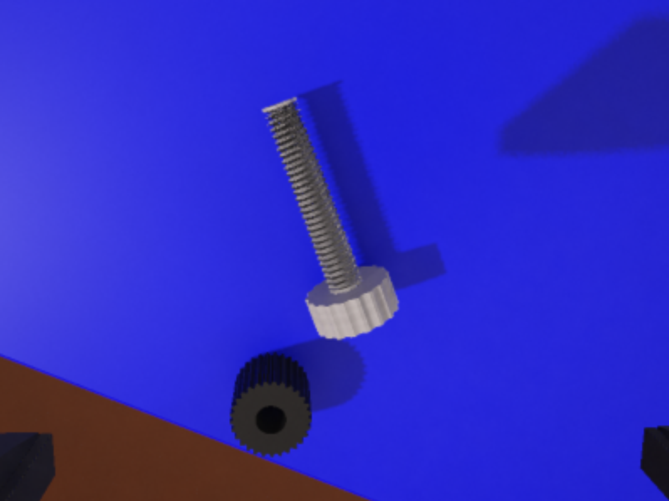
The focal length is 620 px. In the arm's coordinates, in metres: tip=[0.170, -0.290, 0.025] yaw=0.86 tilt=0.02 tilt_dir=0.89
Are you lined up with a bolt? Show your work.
Bolt: at (347, 287)
Where the gripper would land: (313, 246)
Gap right in the image ≈ 0.009 m
Gap up in the image ≈ -0.007 m
Image right, in the arm's axes = (cos(yaw), sin(yaw)) = (cos(0.86), sin(0.86)) = (0.652, 0.758)
Image up, in the arm's axes = (-sin(yaw), cos(yaw)) = (-0.758, 0.652)
Move = gap right * image right + gap up * image up = 0.009 * (0.652, 0.758) + (-0.007) * (-0.758, 0.652) = (0.011, 0.002) m
New position = tip + move = (0.170, -0.290) + (0.011, 0.002) = (0.181, -0.288) m
Length of the move = sqrt(0.011^2 + 0.002^2) = 0.011 m
Lined up (within 0.02 m)? 0.011 < 0.02, so yes
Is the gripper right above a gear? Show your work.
Gear: at (277, 389)
Where the gripper would land: (313, 246)
Gap right in the image ≈ -0.010 m
Gap up in the image ≈ -0.035 m
Image right, in the arm's axes = (cos(yaw), sin(yaw)) = (cos(0.86), sin(0.86)) = (0.652, 0.758)
Image up, in the arm's axes = (-sin(yaw), cos(yaw)) = (-0.758, 0.652)
Move = gap right * image right + gap up * image up = -0.010 * (0.652, 0.758) + (-0.035) * (-0.758, 0.652) = (0.020, -0.030) m
New position = tip + move = (0.170, -0.290) + (0.020, -0.030) = (0.190, -0.320) m
Length of the move = sqrt(0.020^2 + (-0.030)^2) = 0.036 m
Lined up (within 0.02 m)? 0.036 >= 0.02, so no
